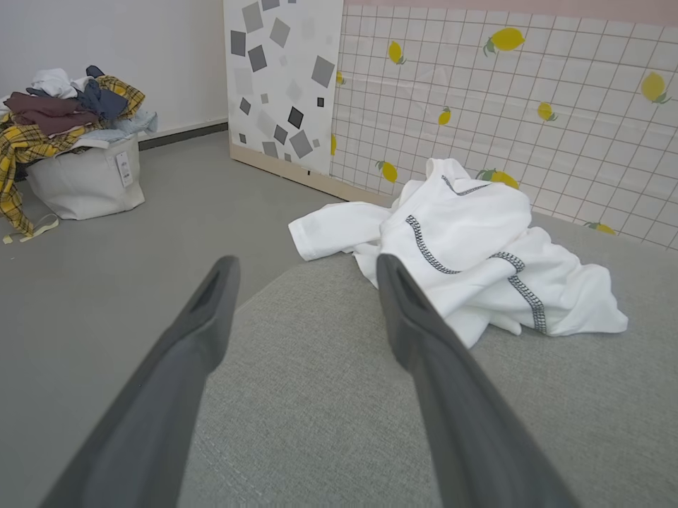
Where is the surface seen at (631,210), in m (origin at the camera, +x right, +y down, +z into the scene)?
(0.682, -0.102, 0.867)

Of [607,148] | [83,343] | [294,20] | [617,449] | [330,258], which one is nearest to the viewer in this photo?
[617,449]

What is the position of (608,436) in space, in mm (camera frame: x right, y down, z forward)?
(172, 117, 238)

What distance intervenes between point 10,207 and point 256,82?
3.056 ft

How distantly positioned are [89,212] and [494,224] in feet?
4.018

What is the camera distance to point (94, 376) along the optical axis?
2.078ft

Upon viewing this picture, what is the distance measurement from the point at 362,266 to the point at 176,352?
11.87 inches

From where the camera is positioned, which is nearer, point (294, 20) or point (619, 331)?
point (619, 331)

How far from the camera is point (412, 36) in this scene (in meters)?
0.931

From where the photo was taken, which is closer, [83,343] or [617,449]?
[617,449]

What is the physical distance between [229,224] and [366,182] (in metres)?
0.498

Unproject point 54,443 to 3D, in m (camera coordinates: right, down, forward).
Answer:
(-0.481, 0.326, 0.523)

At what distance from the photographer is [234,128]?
145.2 centimetres

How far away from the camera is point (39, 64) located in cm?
109.6

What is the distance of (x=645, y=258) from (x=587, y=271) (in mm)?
179

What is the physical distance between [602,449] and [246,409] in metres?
0.230

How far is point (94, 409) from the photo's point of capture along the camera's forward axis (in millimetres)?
577

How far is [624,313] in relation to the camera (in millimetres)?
335

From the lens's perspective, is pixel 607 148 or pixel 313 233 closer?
pixel 313 233

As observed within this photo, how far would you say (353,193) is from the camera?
127.7 centimetres

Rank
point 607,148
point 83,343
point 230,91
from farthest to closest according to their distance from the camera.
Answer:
point 230,91 > point 607,148 > point 83,343

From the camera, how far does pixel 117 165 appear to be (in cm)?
101.9

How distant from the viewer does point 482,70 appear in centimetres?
89.1
